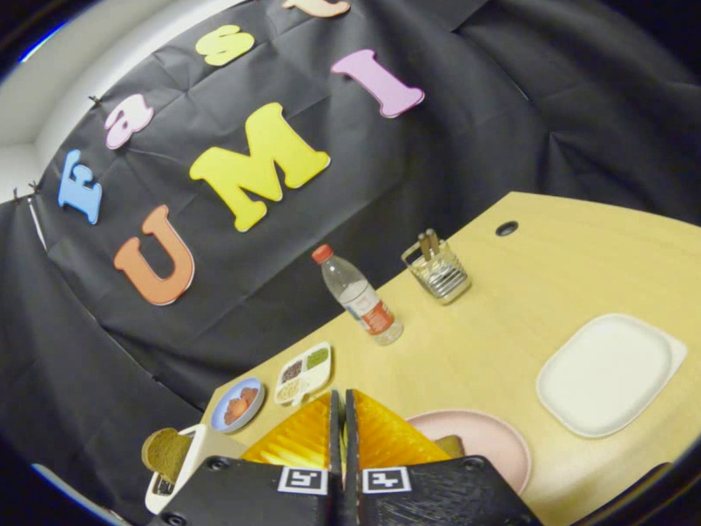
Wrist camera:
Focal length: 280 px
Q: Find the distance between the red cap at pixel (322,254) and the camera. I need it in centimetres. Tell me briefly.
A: Around 46.4 cm.
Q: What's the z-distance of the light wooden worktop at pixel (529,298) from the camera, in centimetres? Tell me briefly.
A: Around 36.5 cm.
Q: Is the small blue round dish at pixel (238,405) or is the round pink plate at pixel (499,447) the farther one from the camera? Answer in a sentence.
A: I'd go with the small blue round dish.
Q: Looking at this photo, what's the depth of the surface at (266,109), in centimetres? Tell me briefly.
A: Somewhere near 70.9 cm.
